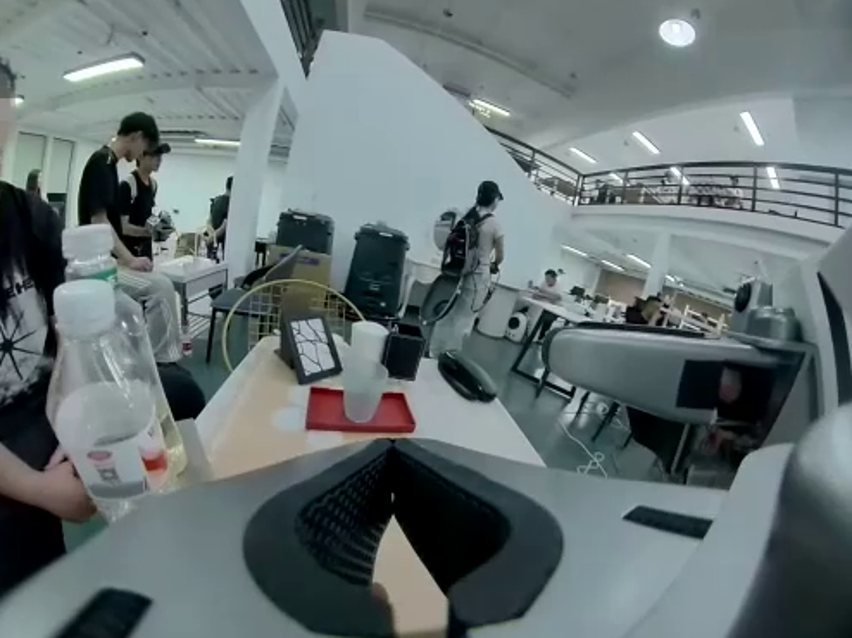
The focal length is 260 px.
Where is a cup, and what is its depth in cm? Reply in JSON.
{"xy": [361, 378], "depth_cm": 44.4}
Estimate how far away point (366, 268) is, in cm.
271.5
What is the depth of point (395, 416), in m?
0.47
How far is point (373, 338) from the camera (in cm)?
59.1
